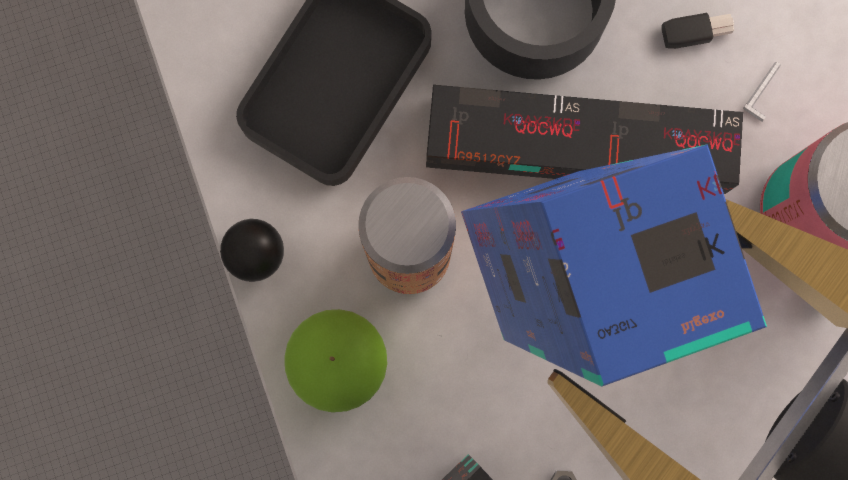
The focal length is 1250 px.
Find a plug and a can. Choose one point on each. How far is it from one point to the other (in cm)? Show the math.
Plug: at (695, 29), depth ≈ 81.3 cm
Can: at (407, 234), depth ≈ 67.1 cm
Gap in the image plane ≈ 22.9 cm
Depth gap = 81.3 - 67.1 = 14.2 cm
Straight-line distance = √(gap in the image plane² + depth gap²) = √(22.9² + 14.2²) = 26.9 cm
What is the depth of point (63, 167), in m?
1.70
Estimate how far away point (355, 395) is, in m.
0.74
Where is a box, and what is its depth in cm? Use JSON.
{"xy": [617, 266], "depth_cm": 46.4}
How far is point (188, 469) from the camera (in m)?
1.64
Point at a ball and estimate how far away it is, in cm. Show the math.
Pixel: (252, 250)
Edge pixels: (220, 250), (283, 250)
Apparent span = 283 - 220 = 63 px
Physical span ≈ 3.9 cm
Distance = focal length × physical span / apparent span = 1250 × 3.9 / 63 = 77.4 cm
